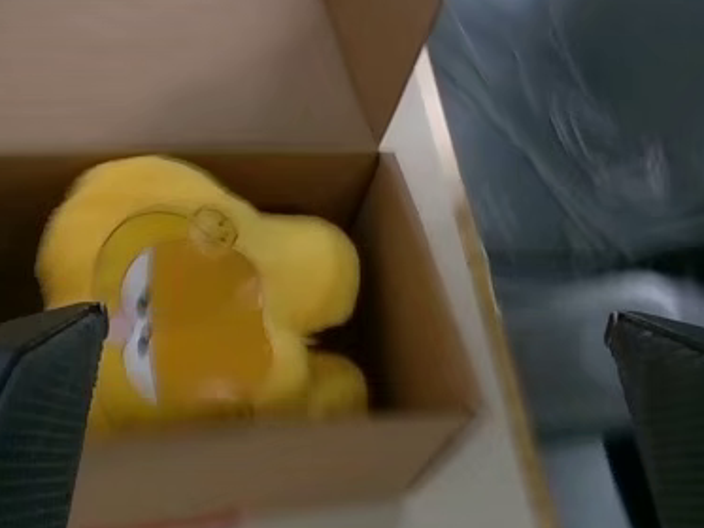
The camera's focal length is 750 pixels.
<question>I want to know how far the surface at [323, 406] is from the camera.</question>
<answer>213 millimetres</answer>
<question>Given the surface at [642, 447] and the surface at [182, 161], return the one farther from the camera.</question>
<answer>the surface at [182, 161]</answer>
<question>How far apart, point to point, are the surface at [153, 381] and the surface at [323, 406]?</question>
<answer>51 millimetres</answer>
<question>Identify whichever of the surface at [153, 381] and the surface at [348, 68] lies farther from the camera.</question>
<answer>the surface at [348, 68]</answer>
